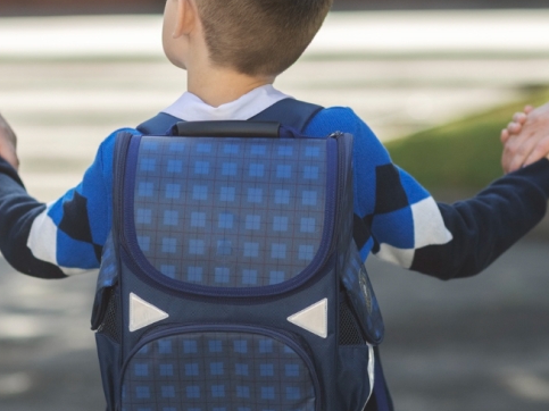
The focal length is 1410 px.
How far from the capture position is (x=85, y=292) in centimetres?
616

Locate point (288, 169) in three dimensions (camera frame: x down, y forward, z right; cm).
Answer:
(-5, 191, 2)

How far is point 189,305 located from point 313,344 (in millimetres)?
175

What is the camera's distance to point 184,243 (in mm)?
1910

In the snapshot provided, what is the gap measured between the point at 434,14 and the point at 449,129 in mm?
9367

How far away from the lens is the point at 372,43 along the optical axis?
13062 mm

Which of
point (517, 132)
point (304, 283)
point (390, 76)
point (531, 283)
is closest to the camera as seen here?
point (304, 283)

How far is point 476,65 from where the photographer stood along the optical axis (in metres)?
11.6

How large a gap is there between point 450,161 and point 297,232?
6.14m

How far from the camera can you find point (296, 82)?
11.4 m

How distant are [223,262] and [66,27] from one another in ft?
51.8

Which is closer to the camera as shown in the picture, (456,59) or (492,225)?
(492,225)

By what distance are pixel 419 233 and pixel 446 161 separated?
5.96 metres

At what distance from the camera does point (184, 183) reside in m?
1.92

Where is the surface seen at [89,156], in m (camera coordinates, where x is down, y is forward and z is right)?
(-0.33, 9.49, -1.25)

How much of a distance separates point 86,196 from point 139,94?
30.6 feet

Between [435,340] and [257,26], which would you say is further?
[435,340]

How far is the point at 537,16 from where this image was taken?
641 inches

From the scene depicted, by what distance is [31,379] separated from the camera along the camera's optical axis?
16.1ft

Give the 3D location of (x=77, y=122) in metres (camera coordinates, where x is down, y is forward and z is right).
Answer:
(-0.63, 10.62, -1.49)

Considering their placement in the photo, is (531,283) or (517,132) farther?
(531,283)

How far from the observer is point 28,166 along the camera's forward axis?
31.1 ft

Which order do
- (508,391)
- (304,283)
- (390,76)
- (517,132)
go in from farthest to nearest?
(390,76) > (508,391) > (517,132) > (304,283)
